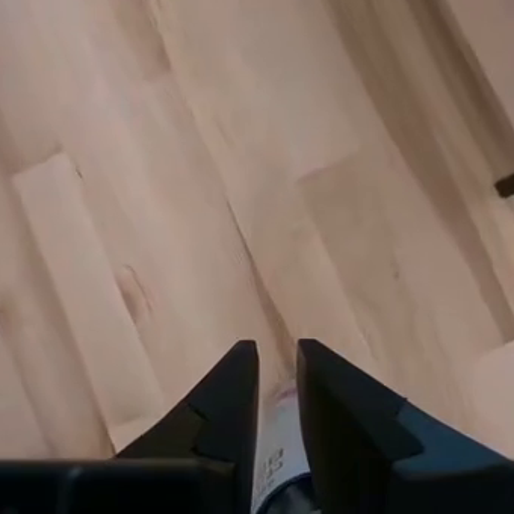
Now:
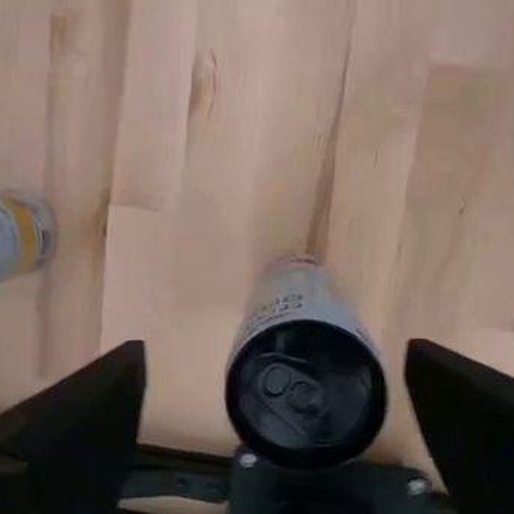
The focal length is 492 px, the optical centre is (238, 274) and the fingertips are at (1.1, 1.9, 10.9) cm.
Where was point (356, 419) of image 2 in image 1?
out of view
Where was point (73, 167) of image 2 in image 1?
[64, 418]
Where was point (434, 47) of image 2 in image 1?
[294, 163]
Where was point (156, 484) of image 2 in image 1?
out of view
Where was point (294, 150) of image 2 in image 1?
[231, 303]
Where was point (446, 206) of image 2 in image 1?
[381, 277]
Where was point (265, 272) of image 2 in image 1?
[265, 415]
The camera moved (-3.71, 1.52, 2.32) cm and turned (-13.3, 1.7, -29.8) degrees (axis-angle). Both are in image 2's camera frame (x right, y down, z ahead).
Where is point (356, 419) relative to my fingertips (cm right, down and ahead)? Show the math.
In image 1: out of view, so can't triangulate
Depth by eye ≈ 16.1 cm
Right of the camera = (x - centre x) · depth / focal length = (356 - 238) · 16.1 / 492 = 3.9 cm
Down from the camera = (y - centre y) · depth / focal length = (419 - 274) · 16.1 / 492 = 4.7 cm
From the fingertips = (right, down, depth) - fingertips = (3.9, 4.7, 16.1) - (1.1, 1.9, 10.9) = (2.8, 2.8, 5.2) cm
Would closing now pinch that exact spot? no
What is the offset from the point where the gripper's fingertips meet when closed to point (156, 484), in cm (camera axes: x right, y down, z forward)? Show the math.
In image 1: out of view, so can't triangulate
Depth by eye ≈ 32.5 cm
Right of the camera = (x - centre x) · depth / focal length = (156 - 238) · 32.5 / 492 = -5.4 cm
Down from the camera = (y - centre y) · depth / focal length = (484 - 274) · 32.5 / 492 = 13.9 cm
From the fingertips = (right, down, depth) - fingertips = (-5.4, 13.9, 32.5) - (1.1, 1.9, 10.9) = (-6.5, 12.0, 21.6) cm
Would closing now pinch that exact spot? no
